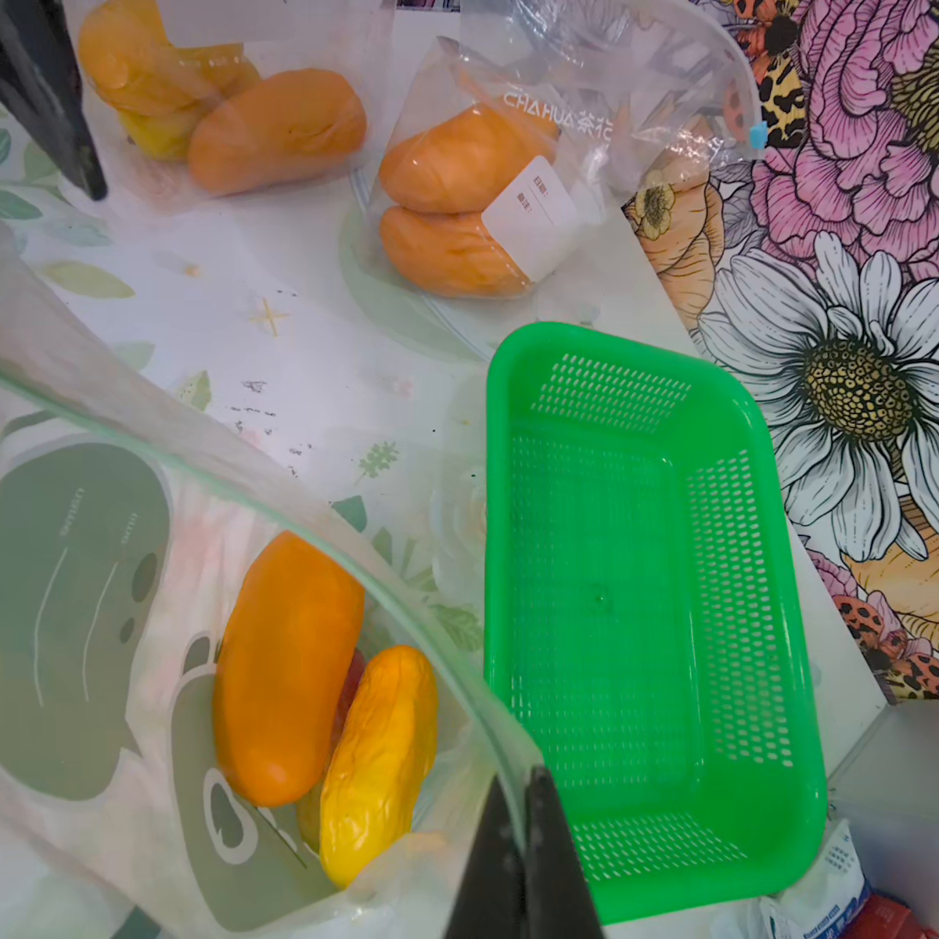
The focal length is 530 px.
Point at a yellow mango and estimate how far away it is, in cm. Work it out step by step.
Location: (379, 749)
Endpoints: (335, 753), (422, 783)
Apparent size = √((422 - 335)² + (783 - 753)²) = 92 px
Physical size ≈ 4.7 cm
Distance from the camera = focal length · physical size / apparent size = 530 · 4.7 / 92 = 27.1 cm
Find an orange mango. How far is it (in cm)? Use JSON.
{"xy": [277, 667], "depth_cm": 28.2}
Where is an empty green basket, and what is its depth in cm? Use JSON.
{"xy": [645, 608], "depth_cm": 47.3}
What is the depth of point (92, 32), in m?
0.339
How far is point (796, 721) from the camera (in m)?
0.390
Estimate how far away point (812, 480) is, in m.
0.550
